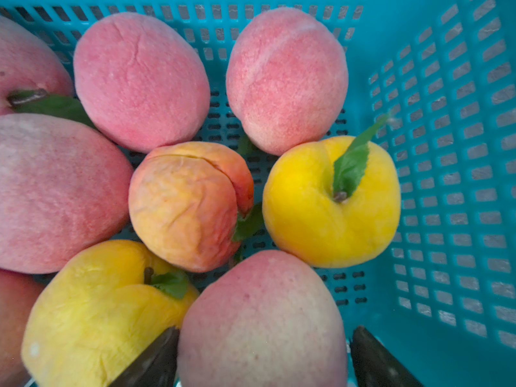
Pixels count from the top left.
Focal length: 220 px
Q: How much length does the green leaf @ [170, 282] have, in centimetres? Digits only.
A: 1.7
